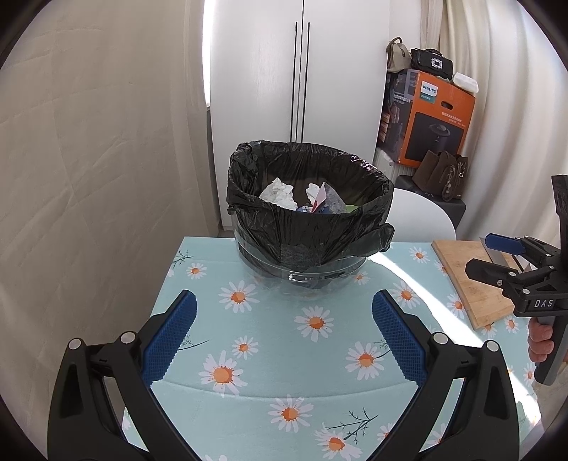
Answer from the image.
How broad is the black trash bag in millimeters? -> 188 millimeters.
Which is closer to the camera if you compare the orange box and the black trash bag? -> The black trash bag.
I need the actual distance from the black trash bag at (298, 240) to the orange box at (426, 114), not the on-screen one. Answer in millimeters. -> 1068 millimeters.
